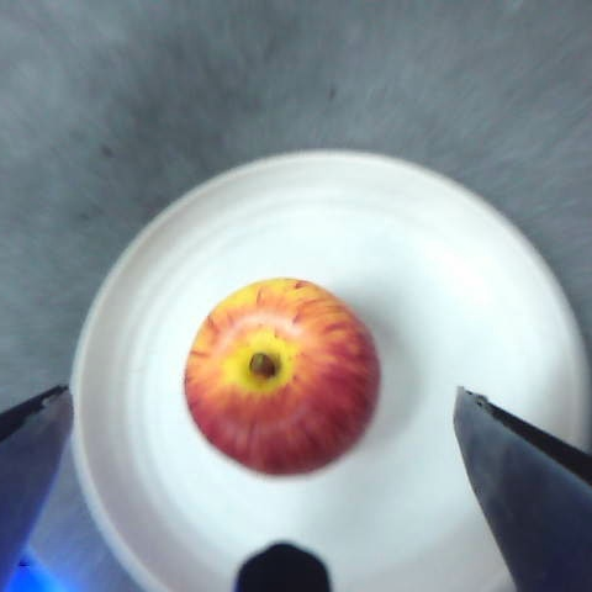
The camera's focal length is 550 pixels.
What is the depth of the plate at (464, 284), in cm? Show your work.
Actual span ≈ 21.6 cm
Edges: (73, 371), (588, 371)
Apparent span = 588 - 73 = 515 px
Distance = focal length × actual span / apparent span = 550 × 21.6 / 515 = 23.1 cm
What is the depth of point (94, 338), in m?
0.239
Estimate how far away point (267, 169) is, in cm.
25.5
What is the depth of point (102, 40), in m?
0.317
